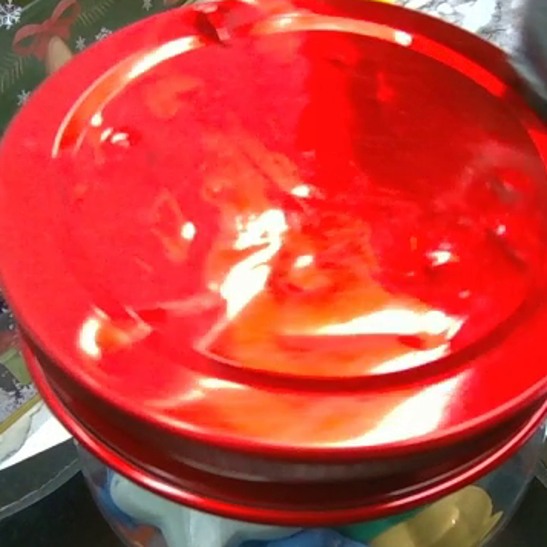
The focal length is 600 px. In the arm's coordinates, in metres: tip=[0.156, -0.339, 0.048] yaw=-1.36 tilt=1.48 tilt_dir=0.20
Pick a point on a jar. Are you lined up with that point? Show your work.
Jar: at (307, 268)
Spot straight below the gripper: (318, 406)
Error right in the picture: about -0.003 m
Error up in the picture: about -0.034 m, ignoring height (the point only appears above the landing spot because of the viewpoint)
Picture right, in the arm's axes = (cos(yaw), sin(yaw)) = (cos(-1.36), sin(-1.36)) = (0.209, -0.978)
Picture up, in the arm's axes = (-sin(yaw), cos(yaw)) = (0.978, 0.209)
Move = error right * picture right + error up * picture up = -0.003 * (0.209, -0.978) + (-0.034) * (0.978, 0.209) = (-0.034, -0.004) m
New position = tip + move = (0.156, -0.339) + (-0.034, -0.004) = (0.122, -0.343) m
Distance to move = sqrt((-0.034)^2 + (-0.004)^2) = 0.034 m
Lined up (within 0.02 m)? 0.034 >= 0.02, so no
